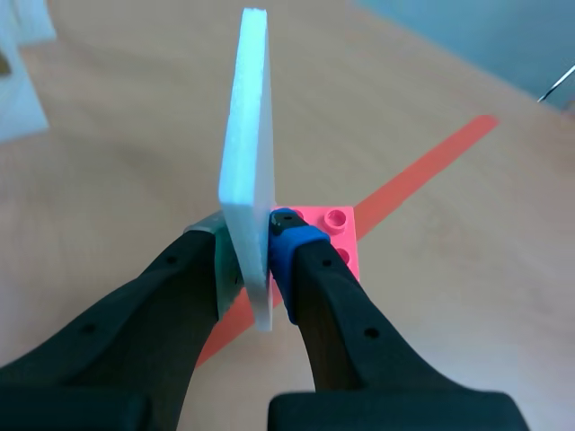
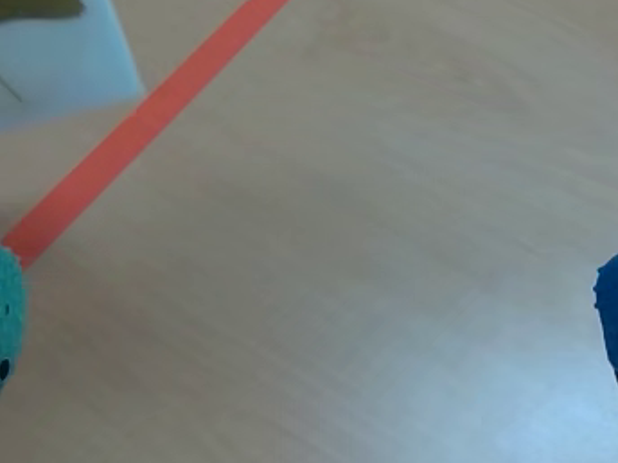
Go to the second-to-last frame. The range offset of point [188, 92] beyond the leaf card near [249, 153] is 0.247 metres.
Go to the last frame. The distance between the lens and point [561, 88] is 0.406 metres.
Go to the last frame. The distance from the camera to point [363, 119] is 0.388 metres.
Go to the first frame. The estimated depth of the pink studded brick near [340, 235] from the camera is 0.145 metres.
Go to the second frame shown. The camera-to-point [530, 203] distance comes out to 0.361 metres.
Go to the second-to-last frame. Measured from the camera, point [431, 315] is 0.217 metres away.
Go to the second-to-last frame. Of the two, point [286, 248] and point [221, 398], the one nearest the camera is point [286, 248].
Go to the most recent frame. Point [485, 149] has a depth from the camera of 0.379 metres.
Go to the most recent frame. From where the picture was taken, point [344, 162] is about 0.372 metres away.
